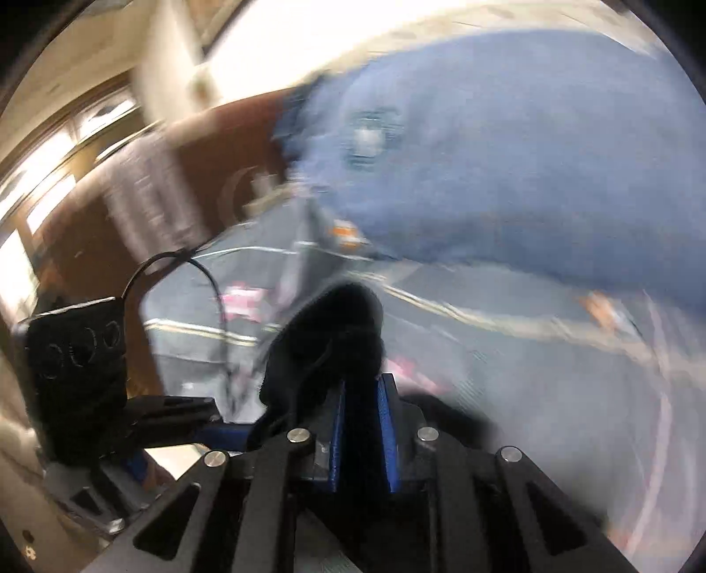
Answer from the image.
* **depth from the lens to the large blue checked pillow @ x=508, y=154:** 12.8 inches.
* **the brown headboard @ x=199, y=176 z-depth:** 21.0 inches.
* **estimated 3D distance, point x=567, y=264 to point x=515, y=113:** 10.1 inches.
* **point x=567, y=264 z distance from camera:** 13.1 inches.
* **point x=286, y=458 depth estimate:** 2.7 inches.
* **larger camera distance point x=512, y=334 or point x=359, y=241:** Point x=359, y=241.
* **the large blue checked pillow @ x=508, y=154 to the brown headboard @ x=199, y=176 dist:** 26.4 inches.
